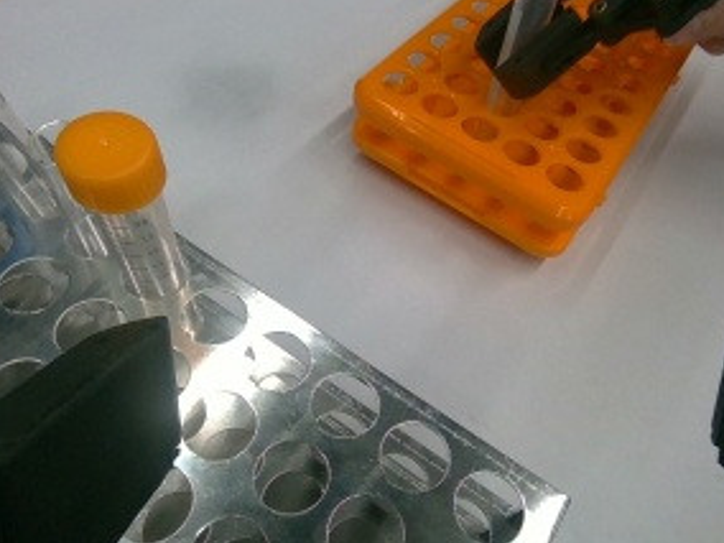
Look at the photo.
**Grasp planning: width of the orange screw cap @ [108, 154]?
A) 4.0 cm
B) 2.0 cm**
B) 2.0 cm

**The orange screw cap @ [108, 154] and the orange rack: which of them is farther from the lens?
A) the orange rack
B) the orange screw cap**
A) the orange rack

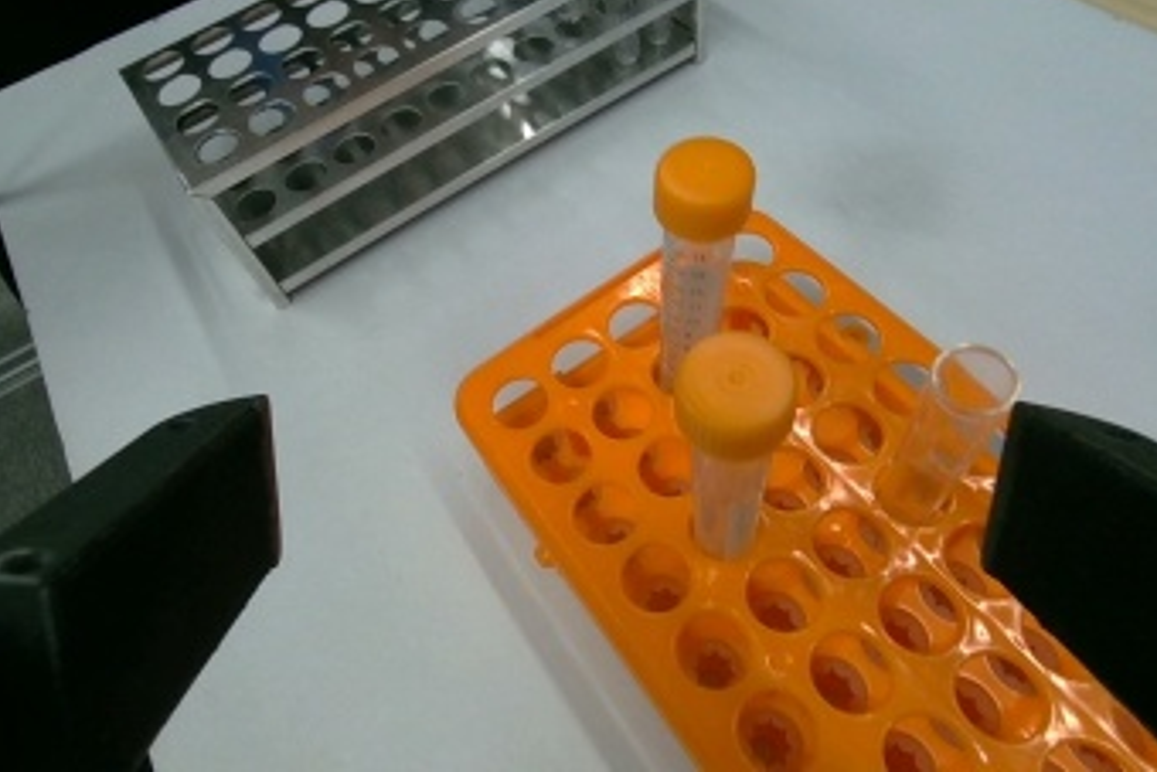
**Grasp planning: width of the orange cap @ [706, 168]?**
2.0 cm.

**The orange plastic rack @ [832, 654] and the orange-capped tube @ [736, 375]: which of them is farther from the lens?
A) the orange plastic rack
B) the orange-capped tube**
A) the orange plastic rack

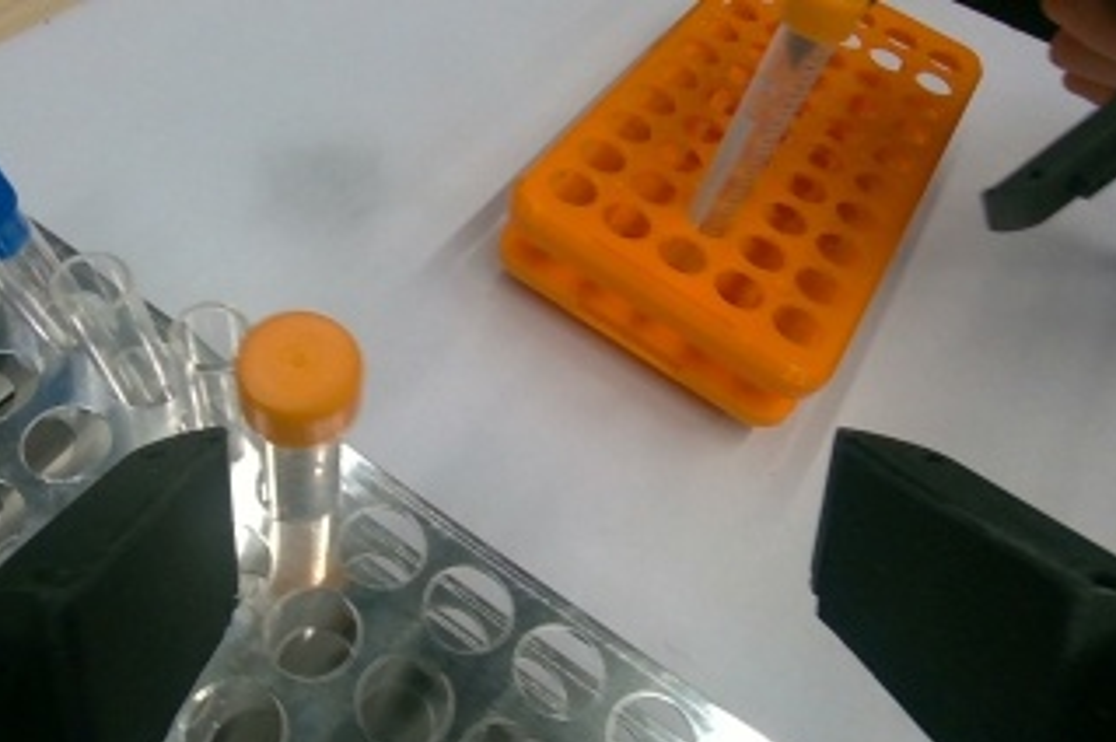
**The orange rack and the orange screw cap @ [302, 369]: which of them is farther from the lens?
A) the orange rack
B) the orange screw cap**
A) the orange rack

